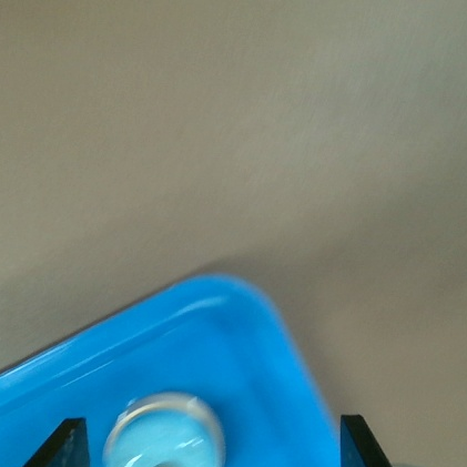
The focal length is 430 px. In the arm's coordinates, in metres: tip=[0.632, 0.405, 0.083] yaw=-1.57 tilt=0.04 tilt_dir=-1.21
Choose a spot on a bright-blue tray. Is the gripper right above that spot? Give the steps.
Bright-blue tray: at (209, 338)
Where the gripper would land: (215, 358)
Offset right in the picture ≈ -0.003 m
Offset up in the picture ≈ 0.011 m
Picture right, in the arm's axes = (cos(yaw), sin(yaw)) = (cos(-1.57), sin(-1.57)) = (0.001, -1.000)
Picture up, in the arm's axes = (-sin(yaw), cos(yaw)) = (1.000, 0.001)
Move = offset right × picture right + offset up × picture up = -0.003 × (0.001, -1.000) + 0.011 × (1.000, 0.001) = (0.011, 0.003) m
New position = tip + move = (0.632, 0.405) + (0.011, 0.003) = (0.643, 0.408) m
Length of the move = √(0.011² + 0.003²) = 0.011 m
Lined up (within 0.02 m)? 0.011 < 0.02, so yes
